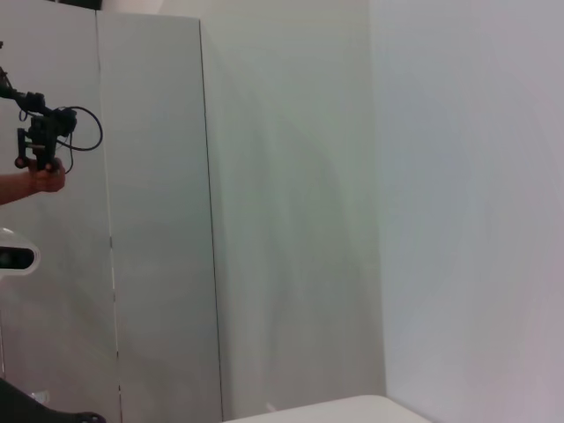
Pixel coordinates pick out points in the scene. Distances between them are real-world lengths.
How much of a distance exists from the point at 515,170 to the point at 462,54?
0.492 feet

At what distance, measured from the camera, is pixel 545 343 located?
52.7 centimetres

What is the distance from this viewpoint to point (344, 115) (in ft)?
2.841

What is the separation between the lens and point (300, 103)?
1004 mm

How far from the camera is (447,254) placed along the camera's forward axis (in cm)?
65.5

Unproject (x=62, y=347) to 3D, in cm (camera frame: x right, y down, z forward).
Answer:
(-62.4, 37.3, 149.1)

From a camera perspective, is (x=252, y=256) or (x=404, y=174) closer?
(x=404, y=174)

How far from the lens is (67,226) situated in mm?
1478

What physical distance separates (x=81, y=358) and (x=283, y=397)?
0.649 meters

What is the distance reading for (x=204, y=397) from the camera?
1.587 m

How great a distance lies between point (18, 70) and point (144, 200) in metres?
0.458

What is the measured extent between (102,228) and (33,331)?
33.3 centimetres

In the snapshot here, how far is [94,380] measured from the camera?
151.5 centimetres

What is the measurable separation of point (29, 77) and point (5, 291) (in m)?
0.572

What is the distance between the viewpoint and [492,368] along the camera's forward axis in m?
0.596

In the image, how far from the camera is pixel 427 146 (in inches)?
26.57

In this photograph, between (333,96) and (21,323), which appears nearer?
(333,96)

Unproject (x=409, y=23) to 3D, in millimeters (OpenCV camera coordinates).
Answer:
(155, -242, 686)

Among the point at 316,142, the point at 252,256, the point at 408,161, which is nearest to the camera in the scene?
the point at 408,161

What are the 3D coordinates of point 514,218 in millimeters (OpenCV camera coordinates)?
(233, 6, 555)

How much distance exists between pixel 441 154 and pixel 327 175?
30.7 cm

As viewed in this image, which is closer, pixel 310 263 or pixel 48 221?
pixel 310 263

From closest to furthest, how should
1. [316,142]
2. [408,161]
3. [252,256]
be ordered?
[408,161] → [316,142] → [252,256]
